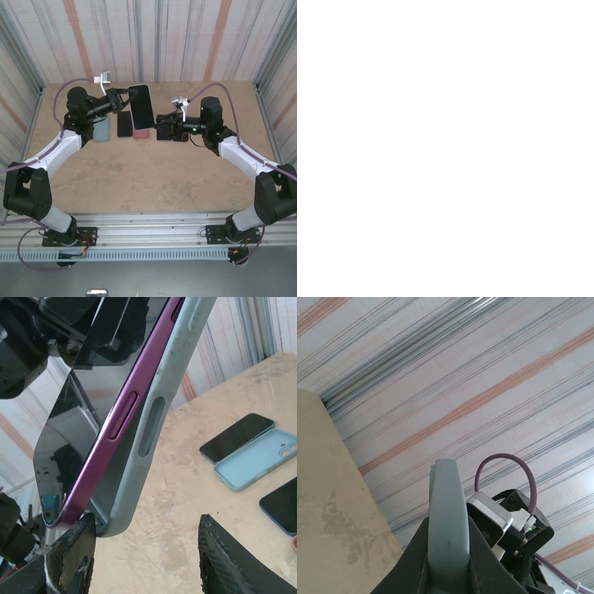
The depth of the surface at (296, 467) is 39.3 cm.
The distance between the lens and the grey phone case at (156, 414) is 9.5 cm.
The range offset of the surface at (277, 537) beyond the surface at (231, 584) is 26.1 cm.
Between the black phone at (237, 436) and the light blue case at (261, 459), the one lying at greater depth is the black phone.
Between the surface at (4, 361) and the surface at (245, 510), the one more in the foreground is the surface at (4, 361).
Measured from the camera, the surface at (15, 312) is 20.4 cm away.
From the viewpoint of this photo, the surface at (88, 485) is 10.0 cm away.
